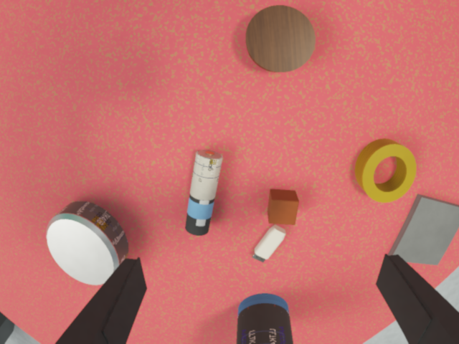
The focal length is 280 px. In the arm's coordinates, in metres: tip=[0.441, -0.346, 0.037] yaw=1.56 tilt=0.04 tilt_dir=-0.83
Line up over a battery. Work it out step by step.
Battery: pixel (203, 191)
Where the gripper would land: (258, 169)
Gap right in the picture ≈ -0.043 m
Gap up in the picture ≈ -0.012 m
Picture right, in the arm's axes = (cos(yaw), sin(yaw)) = (cos(1.56), sin(1.56)) = (0.011, 1.000)
Picture up, in the arm's axes = (-sin(yaw), cos(yaw)) = (-1.000, 0.011)
Move = gap right · picture right + gap up · picture up = -0.043 · (0.011, 1.000) + (-0.012) · (-1.000, 0.011) = (0.012, -0.043) m
New position = tip + move = (0.441, -0.346) + (0.012, -0.043) = (0.453, -0.389) m
Distance to move = √(0.012² + (-0.043)²) = 0.045 m
Lined up before moving (within 0.02 m)? 0.045 ≥ 0.02, so no
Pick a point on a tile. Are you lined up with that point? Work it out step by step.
Tile: pixel (428, 230)
Where the gripper would land: (258, 169)
Gap right in the picture ≈ 0.179 m
Gap up in the picture ≈ -0.062 m
Picture right, in the arm's axes = (cos(yaw), sin(yaw)) = (cos(1.56), sin(1.56)) = (0.011, 1.000)
Picture up, in the arm's axes = (-sin(yaw), cos(yaw)) = (-1.000, 0.011)
Move = gap right · picture right + gap up · picture up = 0.179 · (0.011, 1.000) + (-0.062) · (-1.000, 0.011) = (0.064, 0.178) m
New position = tip + move = (0.441, -0.346) + (0.064, 0.178) = (0.505, -0.168) m
Distance to move = √(0.064² + 0.178²) = 0.189 m
Lined up (within 0.02 m)? 0.189 ≥ 0.02, so no
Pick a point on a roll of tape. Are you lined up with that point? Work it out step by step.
Roll of tape: pixel (397, 179)
Where the gripper would land: (258, 169)
Gap right in the picture ≈ 0.123 m
Gap up in the picture ≈ -0.005 m
Picture right, in the arm's axes = (cos(yaw), sin(yaw)) = (cos(1.56), sin(1.56)) = (0.011, 1.000)
Picture up, in the arm's axes = (-sin(yaw), cos(yaw)) = (-1.000, 0.011)
Move = gap right · picture right + gap up · picture up = 0.123 · (0.011, 1.000) + (-0.005) · (-1.000, 0.011) = (0.006, 0.123) m
New position = tip + move = (0.441, -0.346) + (0.006, 0.123) = (0.447, -0.223) m
Distance to move = √(0.006² + 0.123²) = 0.123 m
Lined up (within 0.02 m)? 0.123 ≥ 0.02, so no
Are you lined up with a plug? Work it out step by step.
Plug: pixel (269, 243)
Where the gripper would land: (258, 169)
Gap right in the picture ≈ 0.012 m
Gap up in the picture ≈ -0.067 m
Picture right, in the arm's axes = (cos(yaw), sin(yaw)) = (cos(1.56), sin(1.56)) = (0.011, 1.000)
Picture up, in the arm's axes = (-sin(yaw), cos(yaw)) = (-1.000, 0.011)
Move = gap right · picture right + gap up · picture up = 0.012 · (0.011, 1.000) + (-0.067) · (-1.000, 0.011) = (0.067, 0.011) m
New position = tip + move = (0.441, -0.346) + (0.067, 0.011) = (0.508, -0.335) m
Distance to move = √(0.067² + 0.011²) = 0.068 m
Lined up (within 0.02 m)? 0.068 ≥ 0.02, so no
